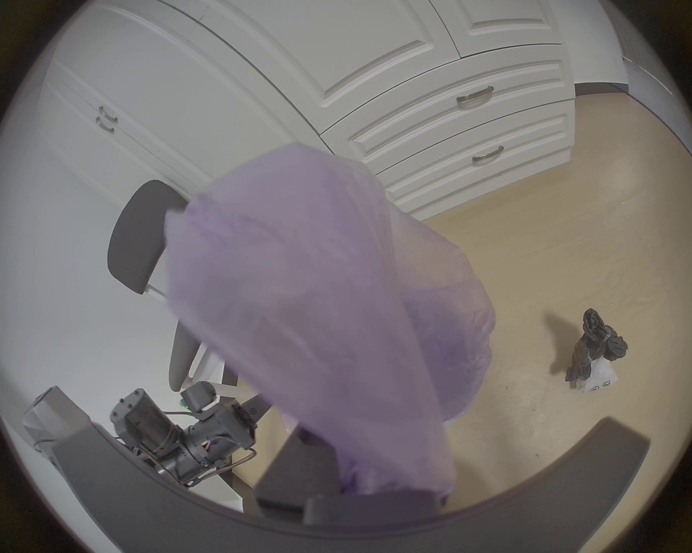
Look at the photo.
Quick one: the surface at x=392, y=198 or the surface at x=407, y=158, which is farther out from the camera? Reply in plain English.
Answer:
The surface at x=392, y=198 is farther.
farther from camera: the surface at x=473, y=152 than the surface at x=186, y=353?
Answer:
yes
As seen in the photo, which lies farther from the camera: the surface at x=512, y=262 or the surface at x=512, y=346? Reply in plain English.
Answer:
The surface at x=512, y=262 lies farther out.
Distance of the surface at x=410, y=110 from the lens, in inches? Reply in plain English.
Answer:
It's about 13.5 inches away.
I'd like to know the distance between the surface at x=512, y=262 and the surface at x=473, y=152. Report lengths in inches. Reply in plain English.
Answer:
It comes to 13.1 inches.
